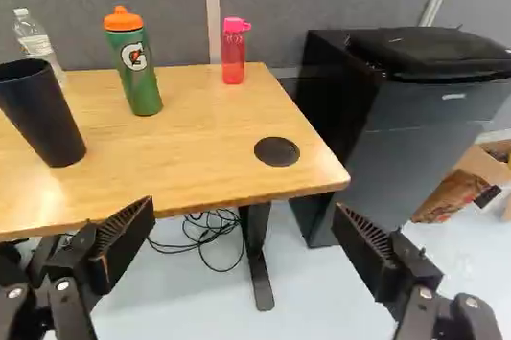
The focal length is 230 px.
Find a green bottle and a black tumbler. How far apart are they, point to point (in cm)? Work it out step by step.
Green bottle: pixel (126, 34), depth ≈ 43.9 cm
Black tumbler: pixel (24, 87), depth ≈ 31.7 cm
Offset in the image plane ≈ 15.9 cm
Depth offset = 43.9 - 31.7 = 12.2 cm
Straight-line distance = √(offset in the image plane² + depth offset²) = √(15.9² + 12.2²) = 20.0 cm
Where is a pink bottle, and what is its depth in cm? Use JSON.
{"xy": [232, 41], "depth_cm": 62.8}
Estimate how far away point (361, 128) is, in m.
0.619
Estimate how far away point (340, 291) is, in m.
0.904
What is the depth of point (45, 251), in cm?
96.9
